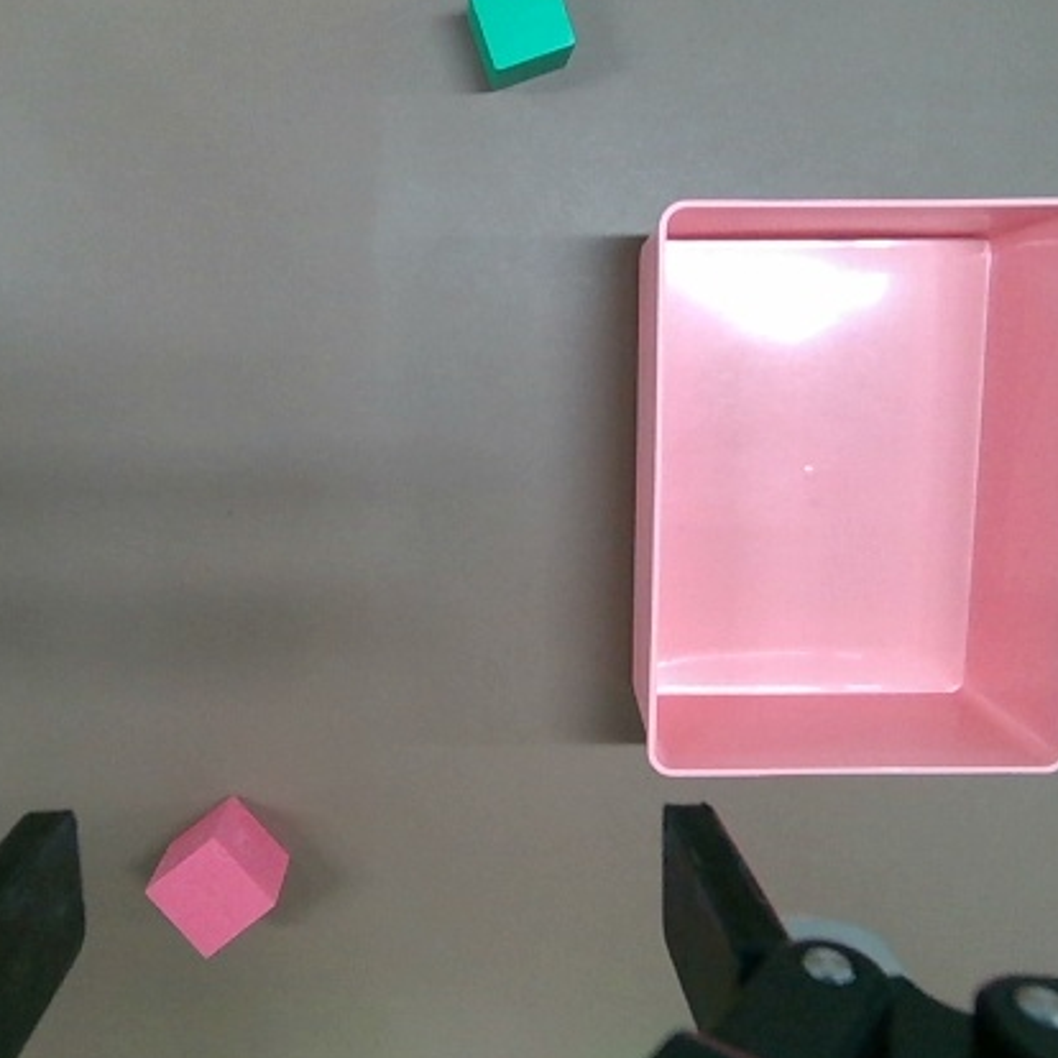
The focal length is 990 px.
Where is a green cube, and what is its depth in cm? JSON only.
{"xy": [520, 11], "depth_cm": 55.6}
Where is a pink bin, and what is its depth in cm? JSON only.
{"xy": [867, 430], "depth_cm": 63.4}
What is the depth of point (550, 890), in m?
0.68
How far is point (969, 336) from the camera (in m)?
0.62
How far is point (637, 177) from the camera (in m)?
0.61
